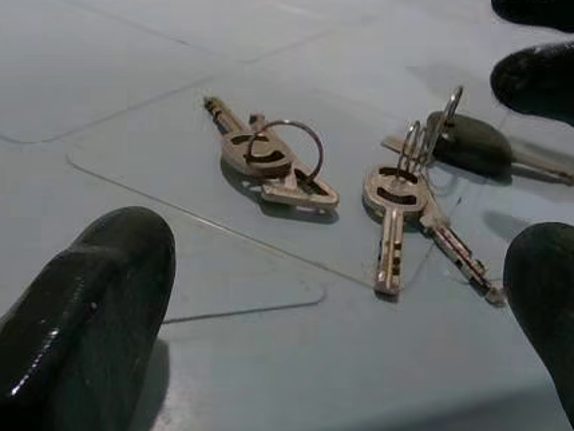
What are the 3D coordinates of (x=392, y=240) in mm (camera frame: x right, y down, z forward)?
(30, 7, 154)

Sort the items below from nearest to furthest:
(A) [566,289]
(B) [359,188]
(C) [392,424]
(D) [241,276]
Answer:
(A) [566,289] → (C) [392,424] → (D) [241,276] → (B) [359,188]

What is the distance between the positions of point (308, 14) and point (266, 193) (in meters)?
0.216

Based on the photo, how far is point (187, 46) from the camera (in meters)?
0.242

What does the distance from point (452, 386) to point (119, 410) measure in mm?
72

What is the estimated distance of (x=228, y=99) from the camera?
8.16 inches

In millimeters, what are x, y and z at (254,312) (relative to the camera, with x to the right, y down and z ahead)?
(-7, 22, 124)

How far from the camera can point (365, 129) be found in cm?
21.3

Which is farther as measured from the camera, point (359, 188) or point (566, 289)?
point (359, 188)

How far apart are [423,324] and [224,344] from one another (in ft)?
0.162

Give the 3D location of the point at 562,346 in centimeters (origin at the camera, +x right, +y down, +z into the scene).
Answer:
(4.3, 2.1, 8.5)

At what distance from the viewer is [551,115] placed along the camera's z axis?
0.169 m

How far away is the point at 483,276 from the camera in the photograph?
14.8 centimetres

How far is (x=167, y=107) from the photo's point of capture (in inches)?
7.52

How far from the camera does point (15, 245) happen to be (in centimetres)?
12.4

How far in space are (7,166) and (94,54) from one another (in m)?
0.083

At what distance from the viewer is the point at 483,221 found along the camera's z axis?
174 mm

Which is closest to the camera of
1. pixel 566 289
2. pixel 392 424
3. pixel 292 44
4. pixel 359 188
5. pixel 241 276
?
pixel 566 289

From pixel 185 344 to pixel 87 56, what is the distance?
0.467 ft

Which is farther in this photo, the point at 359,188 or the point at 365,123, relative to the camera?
the point at 365,123

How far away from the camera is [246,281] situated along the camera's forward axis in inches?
5.16

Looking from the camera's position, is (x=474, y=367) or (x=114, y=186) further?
(x=114, y=186)

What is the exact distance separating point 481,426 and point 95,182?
113 millimetres
